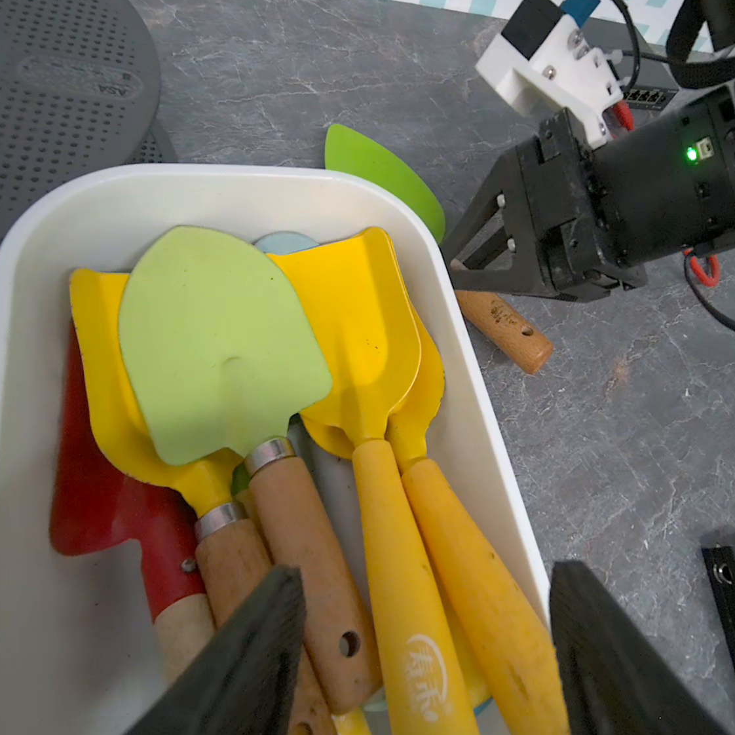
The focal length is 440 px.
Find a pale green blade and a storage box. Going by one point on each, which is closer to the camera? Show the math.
Pale green blade: pixel (225, 361), depth ≈ 18.3 cm
Storage box: pixel (54, 663), depth ≈ 13.9 cm
Comparison: 13.9 < 18.3
Answer: storage box
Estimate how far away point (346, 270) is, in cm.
21.8
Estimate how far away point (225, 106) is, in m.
0.294
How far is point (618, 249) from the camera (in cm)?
19.9
